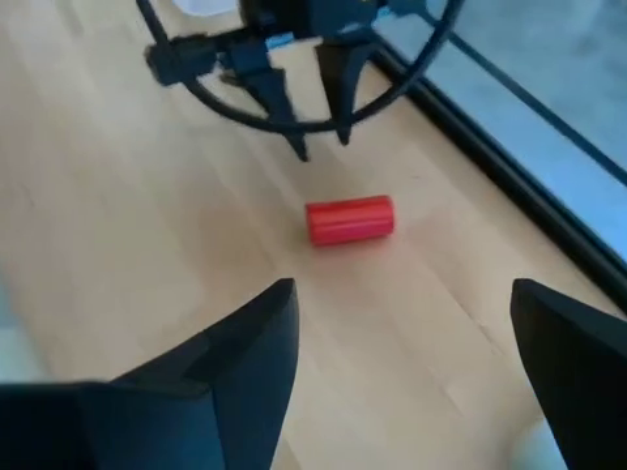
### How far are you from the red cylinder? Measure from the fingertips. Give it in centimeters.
19.1 centimeters.

